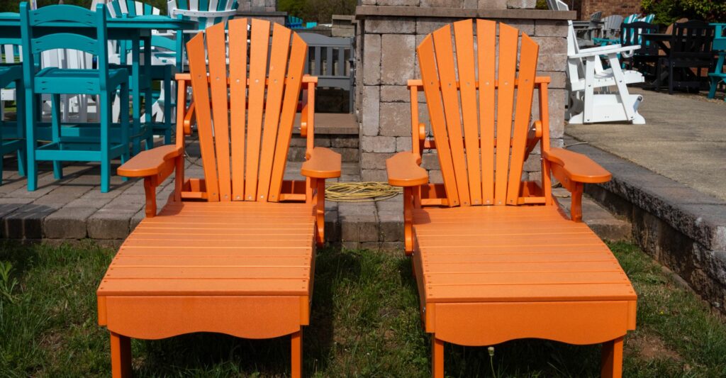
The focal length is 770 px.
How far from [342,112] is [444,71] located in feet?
13.0

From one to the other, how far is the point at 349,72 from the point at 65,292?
459cm

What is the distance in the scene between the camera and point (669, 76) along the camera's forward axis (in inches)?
408

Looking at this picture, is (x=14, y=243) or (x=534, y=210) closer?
(x=534, y=210)

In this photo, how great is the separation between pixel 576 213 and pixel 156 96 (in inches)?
180

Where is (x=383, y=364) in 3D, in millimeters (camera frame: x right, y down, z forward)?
(73, 608, 2688)

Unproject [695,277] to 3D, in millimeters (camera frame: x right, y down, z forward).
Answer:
(1415, 377, 3291)

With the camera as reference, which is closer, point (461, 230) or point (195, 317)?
point (195, 317)

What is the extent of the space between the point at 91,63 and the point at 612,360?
259 inches

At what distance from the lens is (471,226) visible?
2.96 m

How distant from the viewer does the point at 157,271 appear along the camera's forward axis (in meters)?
2.42

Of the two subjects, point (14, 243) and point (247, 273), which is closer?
point (247, 273)

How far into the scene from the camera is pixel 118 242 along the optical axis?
12.9ft

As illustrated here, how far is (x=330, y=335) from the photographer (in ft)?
9.62

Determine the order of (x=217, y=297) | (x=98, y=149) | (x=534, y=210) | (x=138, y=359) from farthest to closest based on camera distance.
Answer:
1. (x=98, y=149)
2. (x=534, y=210)
3. (x=138, y=359)
4. (x=217, y=297)

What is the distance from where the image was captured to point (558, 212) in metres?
3.19

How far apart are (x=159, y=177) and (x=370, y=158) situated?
7.57 ft

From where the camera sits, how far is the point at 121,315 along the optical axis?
232 centimetres

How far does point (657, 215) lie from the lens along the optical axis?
145 inches

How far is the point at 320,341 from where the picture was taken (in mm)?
2873

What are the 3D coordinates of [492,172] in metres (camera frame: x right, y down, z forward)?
(0.57, -0.07, 3.42)

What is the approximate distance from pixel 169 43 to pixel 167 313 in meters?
4.59

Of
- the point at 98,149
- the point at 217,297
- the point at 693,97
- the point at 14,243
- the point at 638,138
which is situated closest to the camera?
the point at 217,297
